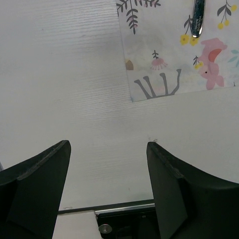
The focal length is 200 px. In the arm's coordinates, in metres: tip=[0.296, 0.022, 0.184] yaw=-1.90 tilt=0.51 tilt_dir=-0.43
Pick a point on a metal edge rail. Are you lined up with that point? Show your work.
Metal edge rail: at (107, 206)
Where the gripper would land: (106, 94)
Error right in the picture ≈ -0.004 m
Error up in the picture ≈ -0.243 m
Picture right, in the arm's axes = (cos(yaw), sin(yaw)) = (cos(-1.90), sin(-1.90)) = (-0.323, -0.946)
Picture up, in the arm's axes = (-sin(yaw), cos(yaw)) = (0.946, -0.323)
Move = error right · picture right + error up · picture up = -0.004 · (-0.323, -0.946) + (-0.243) · (0.946, -0.323) = (-0.229, 0.082) m
Target = tip + move = (0.296, 0.022) + (-0.229, 0.082) = (0.067, 0.104) m
Length of the move = √((-0.229)² + 0.082²) = 0.243 m
Lined up (within 0.02 m)? 0.243 ≥ 0.02, so no
